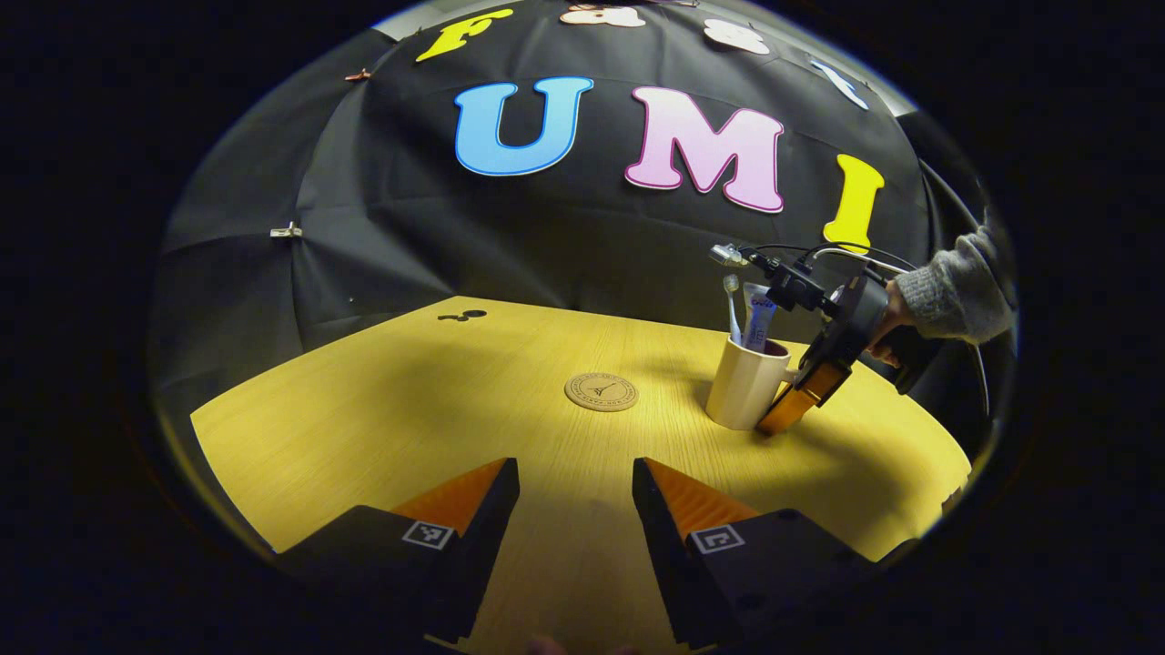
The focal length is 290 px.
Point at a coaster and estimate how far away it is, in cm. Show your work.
Location: (601, 392)
Endpoints: (565, 389), (637, 395)
Apparent size = sqrt((637 - 565)**2 + (395 - 389)**2) = 72 px
Actual size ~ 9.2 cm
Distance = focal length * actual size / apparent size = 290 * 9.2 / 72 = 37.1 cm
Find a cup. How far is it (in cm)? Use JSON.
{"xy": [754, 371], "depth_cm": 27.5}
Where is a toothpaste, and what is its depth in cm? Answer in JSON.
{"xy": [762, 307], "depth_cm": 28.2}
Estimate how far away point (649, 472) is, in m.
0.127
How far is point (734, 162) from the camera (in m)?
0.454
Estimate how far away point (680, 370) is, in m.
0.449
